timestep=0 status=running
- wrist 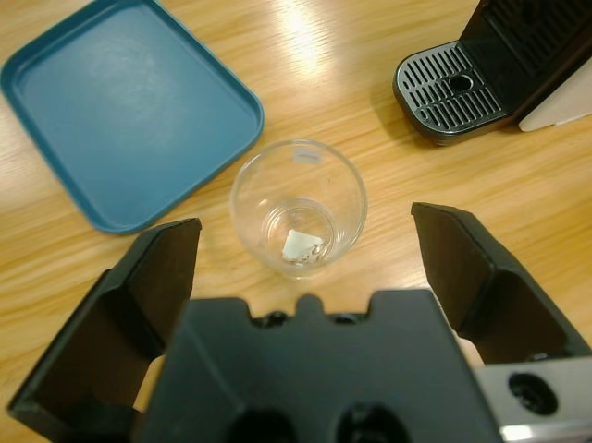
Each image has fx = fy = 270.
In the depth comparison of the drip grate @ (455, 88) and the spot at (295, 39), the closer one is the drip grate @ (455, 88).
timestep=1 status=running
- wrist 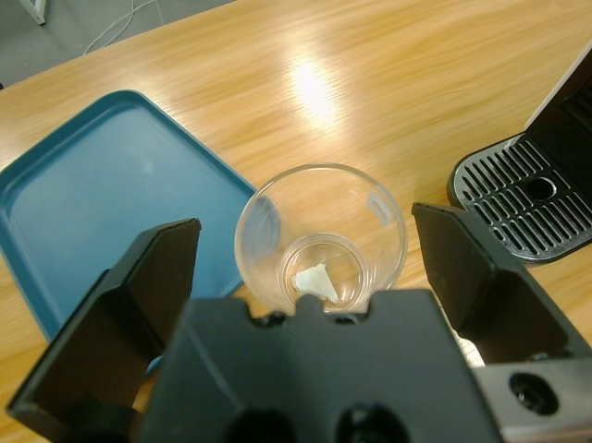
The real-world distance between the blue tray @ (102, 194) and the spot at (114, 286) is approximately 20.6 centimeters.
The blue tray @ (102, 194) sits 23.0 centimeters from the camera.
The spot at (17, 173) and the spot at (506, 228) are 39.2 centimeters apart.
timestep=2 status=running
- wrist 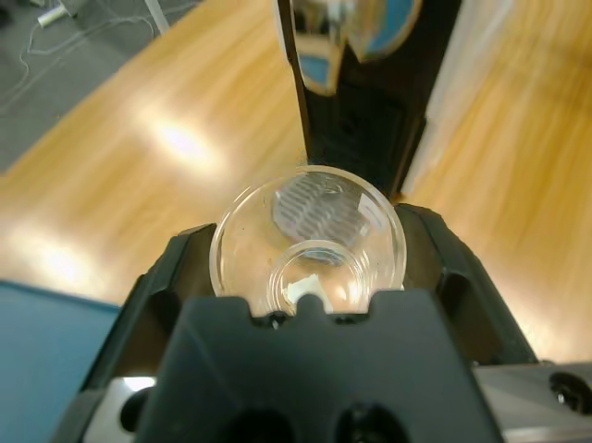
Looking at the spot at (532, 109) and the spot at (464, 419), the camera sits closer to the spot at (464, 419).
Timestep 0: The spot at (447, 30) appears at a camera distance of 27.5 centimeters.
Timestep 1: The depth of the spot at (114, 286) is 7.0 centimeters.
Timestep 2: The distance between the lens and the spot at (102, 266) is 25.9 centimeters.
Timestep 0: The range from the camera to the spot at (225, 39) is 27.1 centimeters.
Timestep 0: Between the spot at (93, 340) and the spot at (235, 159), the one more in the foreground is the spot at (93, 340).
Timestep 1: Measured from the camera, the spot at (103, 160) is 24.5 centimeters away.
